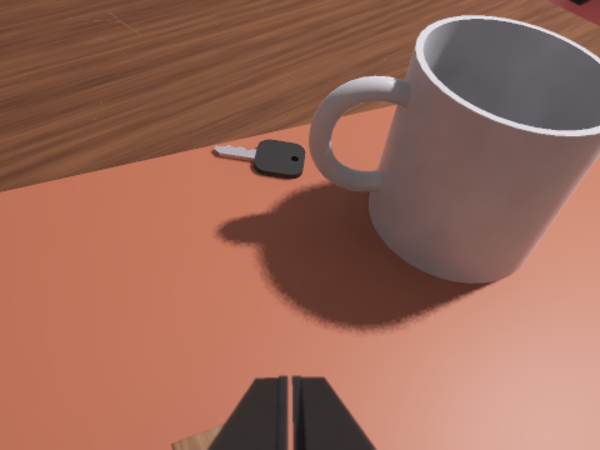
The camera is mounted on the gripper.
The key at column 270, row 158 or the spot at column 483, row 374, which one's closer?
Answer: spot at column 483, row 374
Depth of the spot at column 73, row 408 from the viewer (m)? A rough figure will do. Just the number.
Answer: 0.19
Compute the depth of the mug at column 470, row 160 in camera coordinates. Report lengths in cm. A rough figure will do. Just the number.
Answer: 20
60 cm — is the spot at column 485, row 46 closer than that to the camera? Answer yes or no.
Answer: Yes.
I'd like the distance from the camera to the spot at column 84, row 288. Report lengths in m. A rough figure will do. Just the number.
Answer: 0.22
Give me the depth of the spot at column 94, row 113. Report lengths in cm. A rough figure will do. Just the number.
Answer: 30
